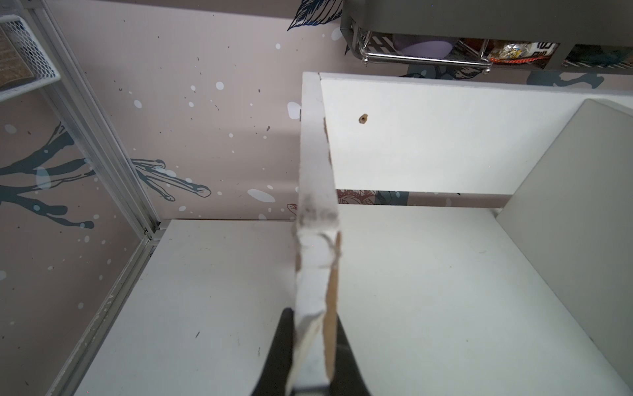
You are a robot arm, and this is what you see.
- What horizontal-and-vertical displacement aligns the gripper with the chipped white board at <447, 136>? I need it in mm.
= 93 to the right; 52 up
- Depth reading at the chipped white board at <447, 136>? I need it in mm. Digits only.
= 154
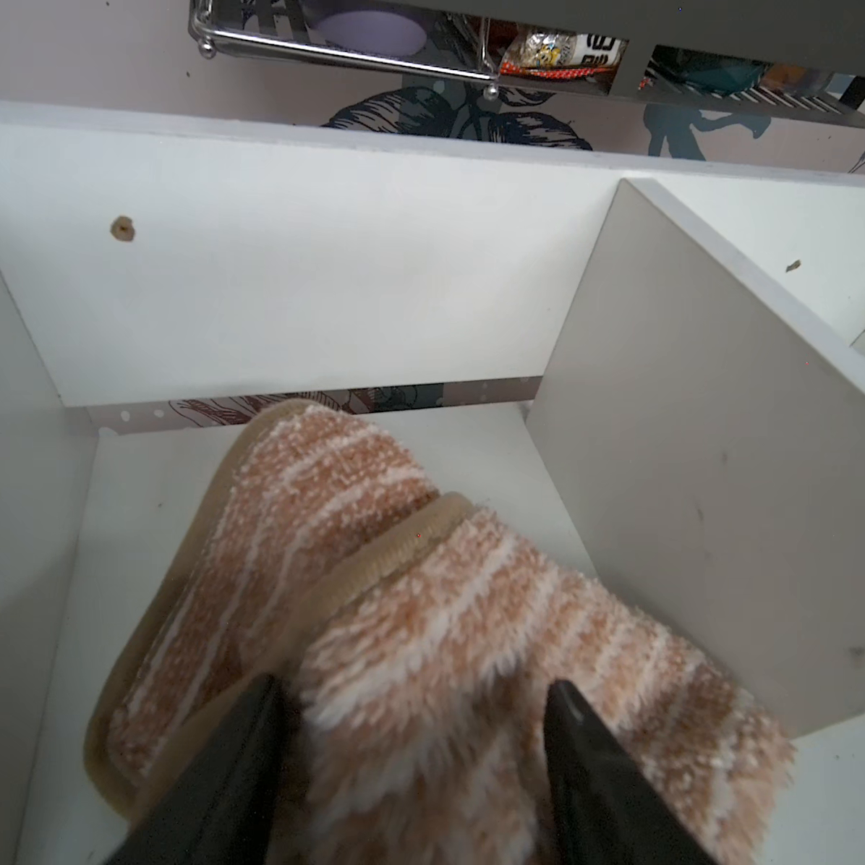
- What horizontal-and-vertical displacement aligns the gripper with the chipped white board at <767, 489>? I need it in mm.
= 83 to the right; 22 up
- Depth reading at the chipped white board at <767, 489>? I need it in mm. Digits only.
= 116
